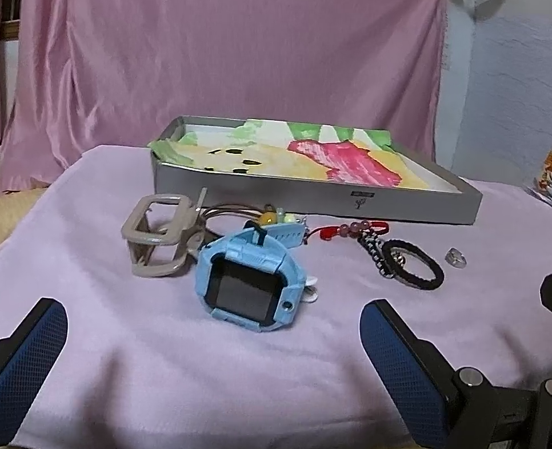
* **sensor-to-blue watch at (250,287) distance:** 170 mm.
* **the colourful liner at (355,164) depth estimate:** 488 mm.
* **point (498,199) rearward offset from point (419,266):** 206 mm.
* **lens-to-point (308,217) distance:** 309 mm.
